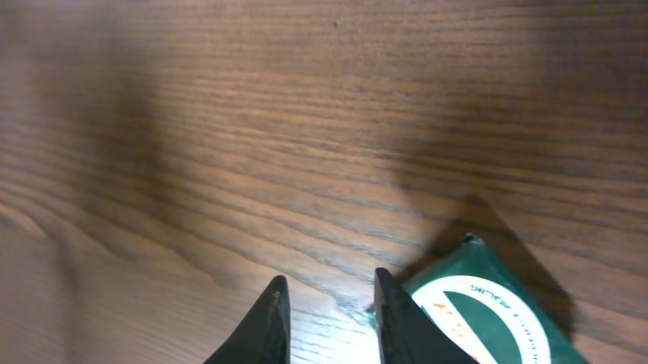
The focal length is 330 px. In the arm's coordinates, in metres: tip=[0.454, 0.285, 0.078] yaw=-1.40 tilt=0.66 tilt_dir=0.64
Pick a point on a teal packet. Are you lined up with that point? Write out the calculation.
Teal packet: pixel (471, 296)
Spot straight below the gripper: (372, 269)
Gap right in the image ≈ 0.045 m
Gap up in the image ≈ -0.007 m
Image right, in the arm's axes = (cos(yaw), sin(yaw)) = (cos(-1.40), sin(-1.40)) = (0.170, -0.985)
Image up, in the arm's axes = (-sin(yaw), cos(yaw)) = (0.985, 0.170)
Move = gap right · image right + gap up · image up = 0.045 · (0.170, -0.985) + (-0.007) · (0.985, 0.170) = (0.001, -0.046) m
New position = tip + move = (0.454, 0.285) + (0.001, -0.046) = (0.455, 0.239) m
Distance to move = √(0.001² + (-0.046)²) = 0.046 m
Lined up (within 0.02 m)? 0.046 ≥ 0.02, so no
